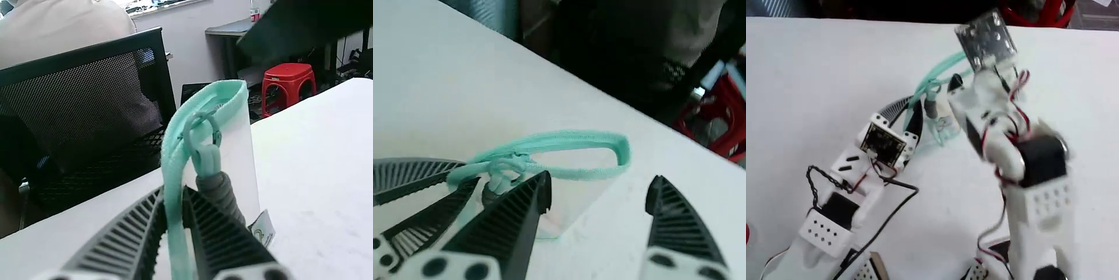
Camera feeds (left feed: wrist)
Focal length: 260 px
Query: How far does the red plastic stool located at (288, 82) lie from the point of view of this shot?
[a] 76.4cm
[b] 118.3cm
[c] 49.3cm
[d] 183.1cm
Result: d
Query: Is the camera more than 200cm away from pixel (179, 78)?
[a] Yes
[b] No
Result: a
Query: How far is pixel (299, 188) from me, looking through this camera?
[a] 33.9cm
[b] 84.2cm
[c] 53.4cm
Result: a
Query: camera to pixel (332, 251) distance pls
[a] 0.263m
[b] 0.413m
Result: a
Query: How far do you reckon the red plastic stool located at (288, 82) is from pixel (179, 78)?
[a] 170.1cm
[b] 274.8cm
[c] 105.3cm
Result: c
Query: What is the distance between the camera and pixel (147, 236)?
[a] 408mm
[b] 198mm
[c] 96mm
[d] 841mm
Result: c
